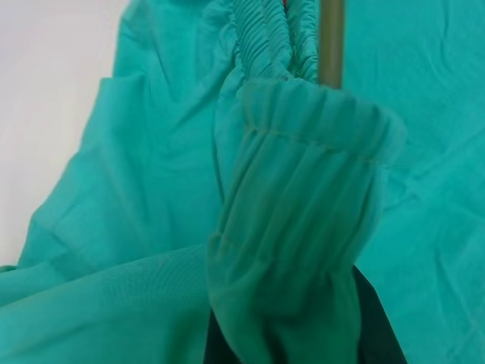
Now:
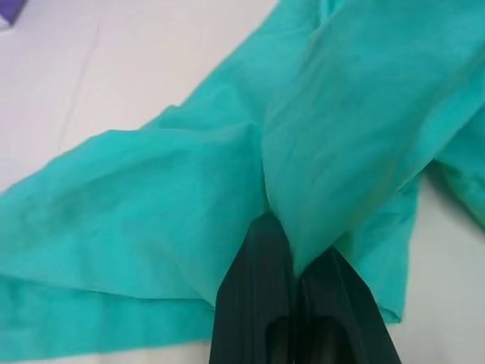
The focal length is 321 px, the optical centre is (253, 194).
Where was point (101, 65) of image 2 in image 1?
out of view
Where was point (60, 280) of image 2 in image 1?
out of view
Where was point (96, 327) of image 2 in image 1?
out of view
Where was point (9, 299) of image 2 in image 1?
out of view
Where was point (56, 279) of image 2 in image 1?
out of view
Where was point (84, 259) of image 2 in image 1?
out of view
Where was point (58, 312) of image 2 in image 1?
out of view
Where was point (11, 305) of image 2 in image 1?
out of view
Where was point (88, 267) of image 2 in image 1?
out of view
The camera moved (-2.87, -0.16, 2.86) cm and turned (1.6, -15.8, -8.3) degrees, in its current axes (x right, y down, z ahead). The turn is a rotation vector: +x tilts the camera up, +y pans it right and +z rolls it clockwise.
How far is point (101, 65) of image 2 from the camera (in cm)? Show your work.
Same point in image 1: out of view, so can't triangulate
Depth ~ 24.2 cm
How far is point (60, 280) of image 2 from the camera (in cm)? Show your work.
Same point in image 1: out of view, so can't triangulate
Depth ~ 14.0 cm
